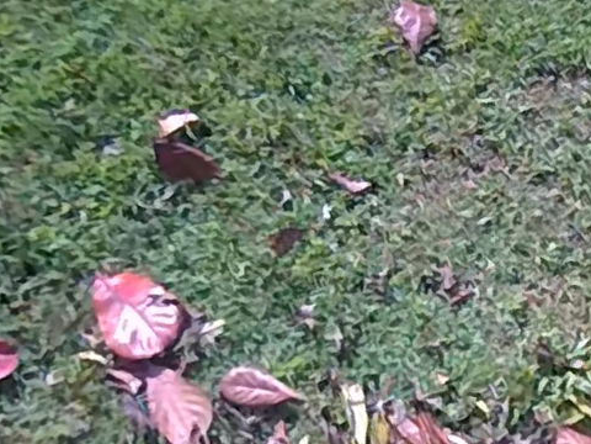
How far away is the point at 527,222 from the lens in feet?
4.450

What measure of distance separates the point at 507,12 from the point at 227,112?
0.713 meters

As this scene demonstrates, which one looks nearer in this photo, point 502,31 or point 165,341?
point 165,341

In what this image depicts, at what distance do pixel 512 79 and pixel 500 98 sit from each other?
0.065 m

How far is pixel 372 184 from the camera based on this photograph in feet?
4.777

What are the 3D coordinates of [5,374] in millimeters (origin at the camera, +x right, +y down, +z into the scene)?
(-468, 252, 1379)

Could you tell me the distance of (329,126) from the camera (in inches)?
61.15

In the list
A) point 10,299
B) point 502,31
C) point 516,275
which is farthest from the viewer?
point 502,31

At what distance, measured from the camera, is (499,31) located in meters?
1.613

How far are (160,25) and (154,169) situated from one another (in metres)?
0.392

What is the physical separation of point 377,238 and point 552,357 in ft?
1.326

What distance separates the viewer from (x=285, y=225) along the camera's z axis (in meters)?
1.425

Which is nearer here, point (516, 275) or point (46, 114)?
point (516, 275)

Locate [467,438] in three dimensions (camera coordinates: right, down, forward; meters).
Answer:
(0.278, 0.347, 1.127)

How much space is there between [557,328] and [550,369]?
0.272 ft

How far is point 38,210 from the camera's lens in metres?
1.526

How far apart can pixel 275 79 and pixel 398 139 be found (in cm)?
32.9

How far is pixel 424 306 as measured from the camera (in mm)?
1297

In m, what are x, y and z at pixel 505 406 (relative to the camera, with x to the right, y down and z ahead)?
(0.352, 0.309, 1.156)

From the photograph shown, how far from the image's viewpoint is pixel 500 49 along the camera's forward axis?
1589 mm

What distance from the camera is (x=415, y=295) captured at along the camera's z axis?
1311 mm

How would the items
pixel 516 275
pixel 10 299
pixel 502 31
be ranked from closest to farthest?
pixel 516 275 → pixel 10 299 → pixel 502 31
